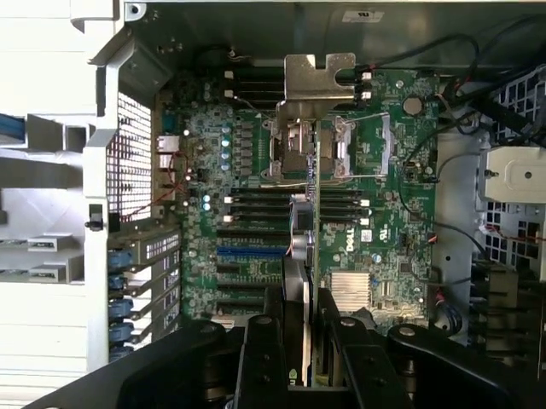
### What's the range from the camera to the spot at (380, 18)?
About 262 mm.

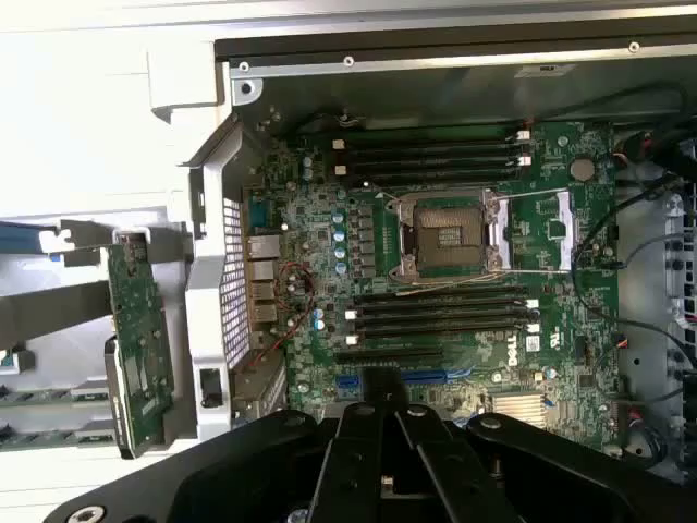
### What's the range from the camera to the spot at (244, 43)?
About 201 mm.

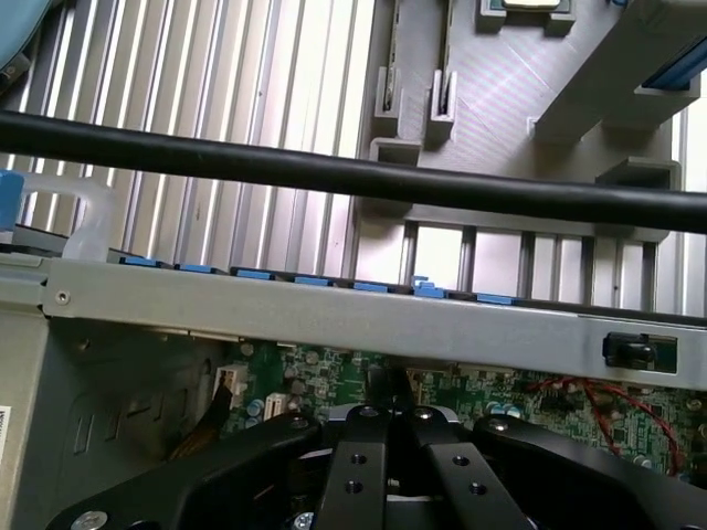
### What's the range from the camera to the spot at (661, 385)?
About 117 mm.

